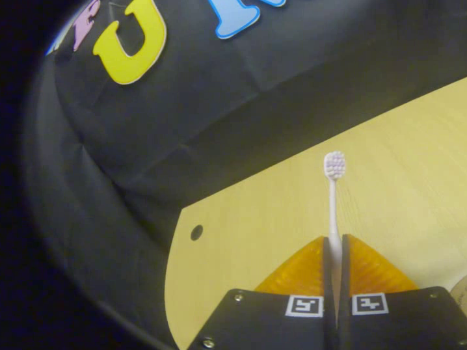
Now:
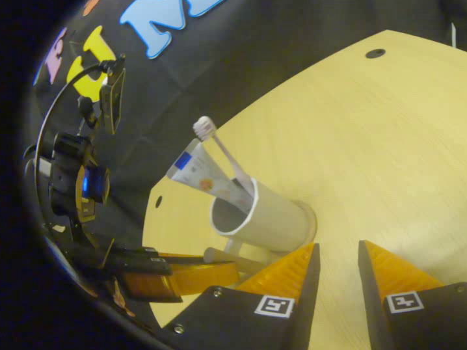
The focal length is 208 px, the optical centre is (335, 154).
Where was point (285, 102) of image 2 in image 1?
[417, 134]
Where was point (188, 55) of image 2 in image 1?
[280, 44]
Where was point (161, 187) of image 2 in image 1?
[201, 213]
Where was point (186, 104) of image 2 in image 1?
[262, 113]
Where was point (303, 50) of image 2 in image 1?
[423, 72]
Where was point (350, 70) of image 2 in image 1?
out of view
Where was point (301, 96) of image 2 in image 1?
[439, 130]
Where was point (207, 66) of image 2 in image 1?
[308, 66]
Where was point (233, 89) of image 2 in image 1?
[335, 104]
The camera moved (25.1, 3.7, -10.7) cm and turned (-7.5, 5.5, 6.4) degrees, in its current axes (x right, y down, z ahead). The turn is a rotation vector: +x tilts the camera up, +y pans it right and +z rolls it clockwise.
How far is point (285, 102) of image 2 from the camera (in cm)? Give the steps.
In image 1: (417, 134)
Lens distortion: too large to triangulate
Estimated depth: about 51.9 cm
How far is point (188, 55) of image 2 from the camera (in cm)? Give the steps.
In image 1: (280, 44)
Lens distortion: too large to triangulate
Estimated depth: about 42.2 cm
